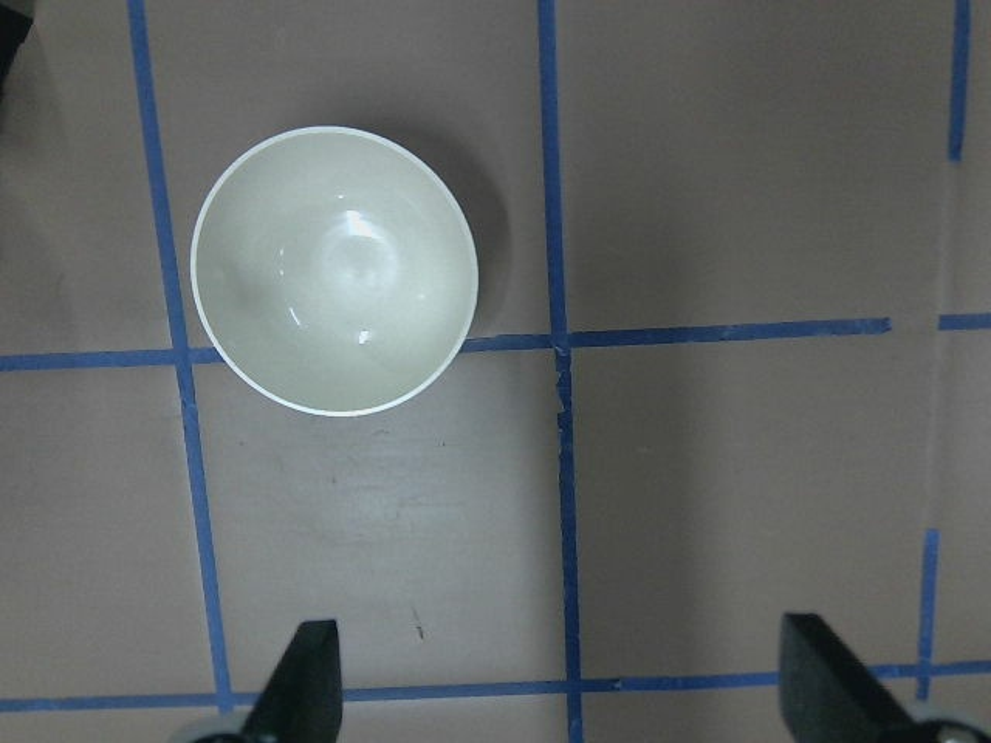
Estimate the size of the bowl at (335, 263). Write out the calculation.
Real span ≈ 15.3 cm
Edge pixels: (334, 127), (334, 415)
Span in pixels = 415 - 127 = 288 px
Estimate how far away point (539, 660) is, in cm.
49.3
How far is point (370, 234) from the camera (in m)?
0.440
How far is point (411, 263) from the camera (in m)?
0.441
